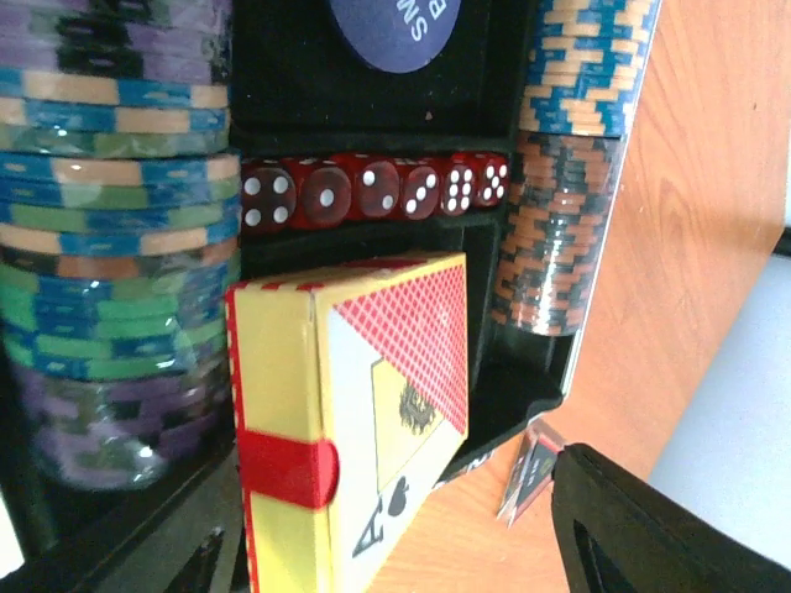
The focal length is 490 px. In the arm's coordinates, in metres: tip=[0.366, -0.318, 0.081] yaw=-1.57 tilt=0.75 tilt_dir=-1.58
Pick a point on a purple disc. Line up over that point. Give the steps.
Purple disc: at (397, 36)
Spot straight below the gripper: (383, 463)
Gap right in the picture ≈ 0.054 m
Gap up in the picture ≈ 0.081 m
Picture right, in the arm's axes = (cos(yaw), sin(yaw)) = (cos(-1.57), sin(-1.57)) = (0.001, -1.000)
Picture up, in the arm's axes = (-sin(yaw), cos(yaw)) = (1.000, 0.001)
Move = gap right × picture right + gap up × picture up = 0.054 × (0.001, -1.000) + 0.081 × (1.000, 0.001) = (0.081, -0.054) m
Goal = tip + move = (0.366, -0.318) + (0.081, -0.054) = (0.447, -0.372) m
Distance to move = √(0.081² + (-0.054)²) = 0.097 m
Already lined up (within 0.02 m)? 0.097 ≥ 0.02, so no
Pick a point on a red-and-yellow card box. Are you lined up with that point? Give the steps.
Red-and-yellow card box: at (350, 352)
Spot straight below the gripper: (383, 463)
Gap right in the picture ≈ -0.005 m
Gap up in the picture ≈ 0.027 m
Picture right, in the arm's axes = (cos(yaw), sin(yaw)) = (cos(-1.57), sin(-1.57)) = (0.001, -1.000)
Picture up, in the arm's axes = (-sin(yaw), cos(yaw)) = (1.000, 0.001)
Move = gap right × picture right + gap up × picture up = -0.005 × (0.001, -1.000) + 0.027 × (1.000, 0.001) = (0.027, 0.005) m
Goal = tip + move = (0.366, -0.318) + (0.027, 0.005) = (0.393, -0.313) m
Distance to move = √(0.027² + 0.005²) = 0.027 m
Lined up (within 0.02 m)? 0.027 ≥ 0.02, so no
